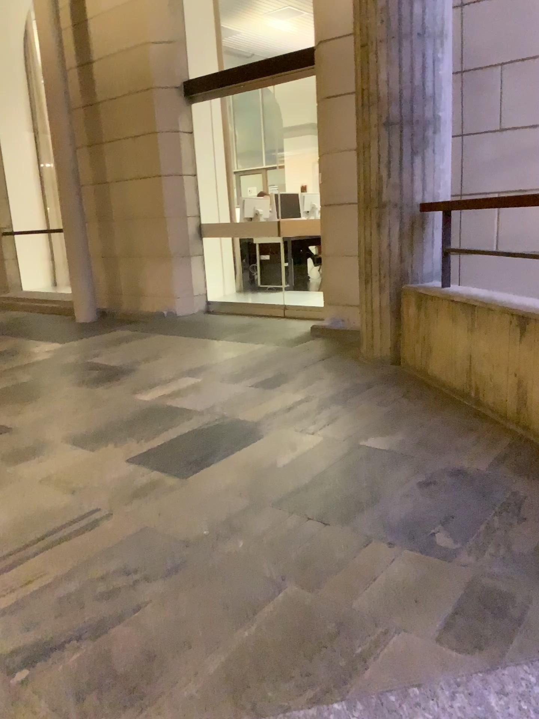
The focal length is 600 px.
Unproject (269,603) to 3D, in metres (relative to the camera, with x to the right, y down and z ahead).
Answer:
(0.00, 0.61, 1.45)

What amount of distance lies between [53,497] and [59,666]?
87 centimetres

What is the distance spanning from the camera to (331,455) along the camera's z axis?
7.62 ft

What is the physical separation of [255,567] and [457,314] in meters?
1.74

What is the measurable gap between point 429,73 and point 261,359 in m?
1.93

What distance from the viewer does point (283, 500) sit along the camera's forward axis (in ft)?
6.49

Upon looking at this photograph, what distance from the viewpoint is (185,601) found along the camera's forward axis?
1475 mm

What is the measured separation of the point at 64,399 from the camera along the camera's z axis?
10.8ft

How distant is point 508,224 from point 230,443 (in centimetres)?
234

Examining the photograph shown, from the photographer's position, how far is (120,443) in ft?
8.43

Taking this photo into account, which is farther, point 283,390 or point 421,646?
point 283,390

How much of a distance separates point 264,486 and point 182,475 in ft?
1.09

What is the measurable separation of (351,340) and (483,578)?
9.63 feet

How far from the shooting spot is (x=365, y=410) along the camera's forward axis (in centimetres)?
282

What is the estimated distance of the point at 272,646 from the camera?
131 cm

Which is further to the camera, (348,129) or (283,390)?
(348,129)

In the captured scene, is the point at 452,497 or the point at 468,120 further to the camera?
the point at 468,120

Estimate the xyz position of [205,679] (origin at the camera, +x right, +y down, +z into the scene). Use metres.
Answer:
(-0.13, 0.67, 1.22)

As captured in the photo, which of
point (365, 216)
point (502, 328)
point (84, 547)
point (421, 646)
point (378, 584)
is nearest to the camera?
point (421, 646)

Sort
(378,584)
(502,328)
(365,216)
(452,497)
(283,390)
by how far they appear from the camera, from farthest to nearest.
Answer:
1. (365,216)
2. (283,390)
3. (502,328)
4. (452,497)
5. (378,584)

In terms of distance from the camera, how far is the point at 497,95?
3783 mm

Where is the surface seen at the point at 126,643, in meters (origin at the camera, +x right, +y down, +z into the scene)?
(-0.32, 0.65, 1.34)

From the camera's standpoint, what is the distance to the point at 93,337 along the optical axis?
4.95 meters
